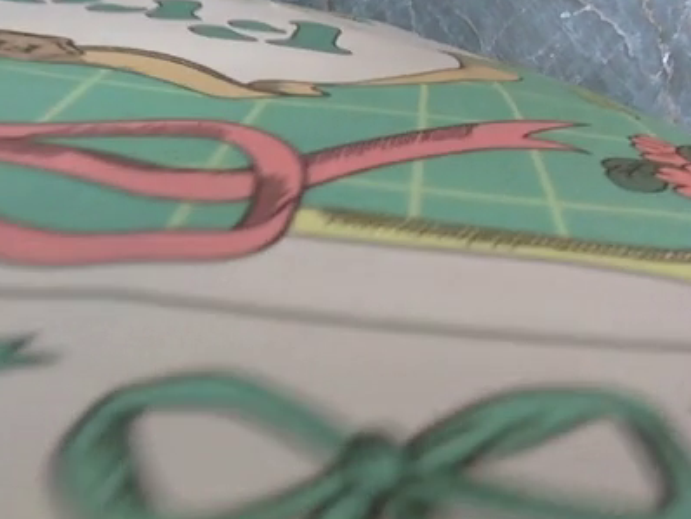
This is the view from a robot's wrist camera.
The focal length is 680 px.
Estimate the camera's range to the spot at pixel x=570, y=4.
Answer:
Maybe 24.9 centimetres.
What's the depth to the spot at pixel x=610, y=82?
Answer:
I'd say 25.7 centimetres.
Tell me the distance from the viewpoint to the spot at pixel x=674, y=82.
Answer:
The spot at pixel x=674, y=82 sits about 25.6 centimetres away.
